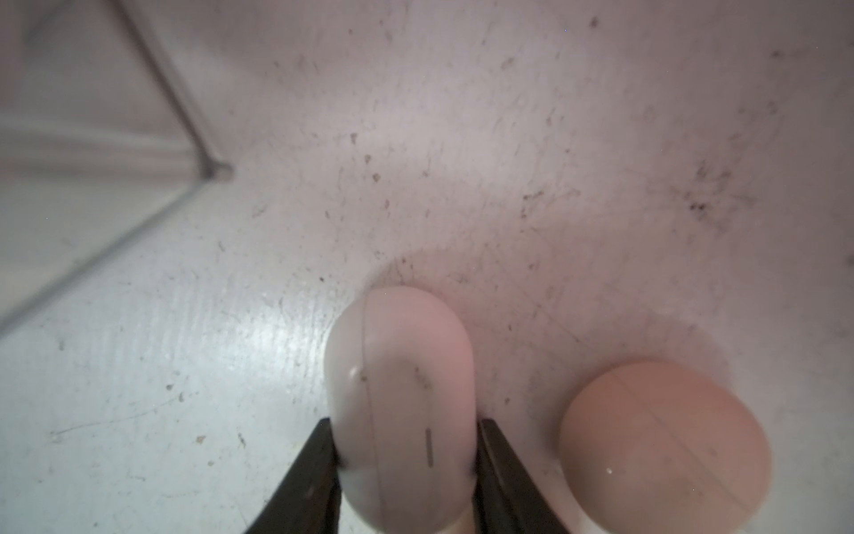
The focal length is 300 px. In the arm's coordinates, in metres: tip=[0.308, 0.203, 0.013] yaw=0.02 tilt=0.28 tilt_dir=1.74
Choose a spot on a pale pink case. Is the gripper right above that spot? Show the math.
Pale pink case: pixel (665, 444)
Where the gripper would land: (414, 437)
Gap right in the image ≈ 0.063 m
Gap up in the image ≈ 0.013 m (measured in the arm's xy plane; from this camera angle, the point appears below the landing spot)
Image right, in the arm's axes = (cos(yaw), sin(yaw)) = (cos(0.02), sin(0.02)) = (1.000, 0.020)
Image up, in the arm's axes = (-sin(yaw), cos(yaw)) = (-0.020, 1.000)
Move = gap right × image right + gap up × image up = 0.063 × (1.000, 0.020) + 0.013 × (-0.020, 1.000) = (0.063, 0.014) m
Target = tip + move = (0.308, 0.203) + (0.063, 0.014) = (0.371, 0.217) m
Distance to move = √(0.063² + 0.014²) = 0.065 m
Lined up (within 0.02 m)? 0.065 ≥ 0.02, so no
